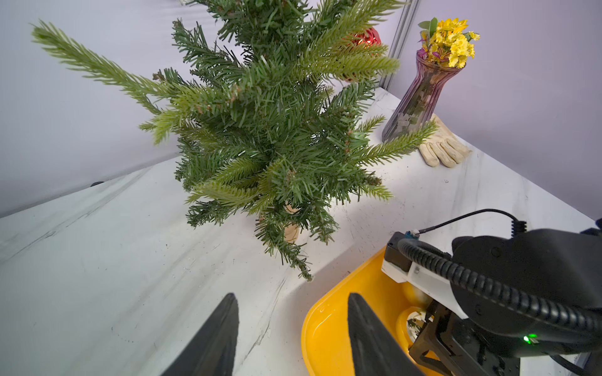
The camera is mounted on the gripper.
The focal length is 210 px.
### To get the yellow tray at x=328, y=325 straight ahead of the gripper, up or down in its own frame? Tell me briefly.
You'd move down.

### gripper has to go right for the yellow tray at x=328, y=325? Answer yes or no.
Yes.

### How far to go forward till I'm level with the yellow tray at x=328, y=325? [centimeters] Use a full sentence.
The gripper's remaining advance to be level with the yellow tray at x=328, y=325 is 13.7 cm.

